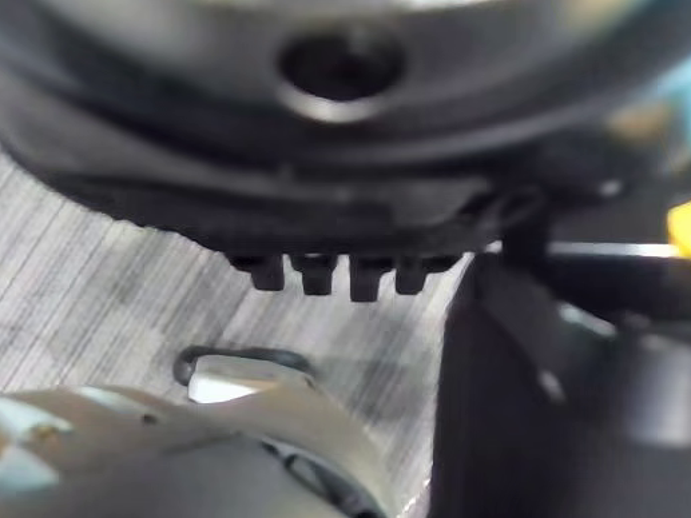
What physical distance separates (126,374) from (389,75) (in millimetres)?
665

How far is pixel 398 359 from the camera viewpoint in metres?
0.667

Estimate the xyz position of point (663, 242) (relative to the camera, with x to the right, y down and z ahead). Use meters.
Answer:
(0.037, -0.002, 0.049)

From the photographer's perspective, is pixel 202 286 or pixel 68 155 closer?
pixel 68 155

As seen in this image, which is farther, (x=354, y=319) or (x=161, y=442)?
(x=354, y=319)

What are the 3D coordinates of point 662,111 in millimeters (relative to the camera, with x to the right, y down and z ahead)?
(33, -15, 45)

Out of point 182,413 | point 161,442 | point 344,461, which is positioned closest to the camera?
point 161,442

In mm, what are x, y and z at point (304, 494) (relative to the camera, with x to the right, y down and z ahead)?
(-11, 61, 99)

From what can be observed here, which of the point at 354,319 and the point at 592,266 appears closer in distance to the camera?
the point at 592,266

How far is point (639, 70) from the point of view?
0.136 feet

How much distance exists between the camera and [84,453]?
0.084 meters

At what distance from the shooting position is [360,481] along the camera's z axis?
0.468 feet

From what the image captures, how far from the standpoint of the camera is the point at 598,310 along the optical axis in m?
0.042

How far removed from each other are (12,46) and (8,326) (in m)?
0.690

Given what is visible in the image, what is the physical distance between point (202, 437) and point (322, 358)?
0.548 metres

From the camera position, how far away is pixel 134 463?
0.083 m

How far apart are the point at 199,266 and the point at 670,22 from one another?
0.611m

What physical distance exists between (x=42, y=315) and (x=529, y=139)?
0.694m

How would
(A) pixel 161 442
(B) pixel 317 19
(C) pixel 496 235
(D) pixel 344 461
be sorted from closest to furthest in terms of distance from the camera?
(B) pixel 317 19
(C) pixel 496 235
(A) pixel 161 442
(D) pixel 344 461

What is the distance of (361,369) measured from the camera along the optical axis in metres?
0.653

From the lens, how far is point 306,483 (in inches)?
4.45

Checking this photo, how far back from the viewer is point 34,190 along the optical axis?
0.557m
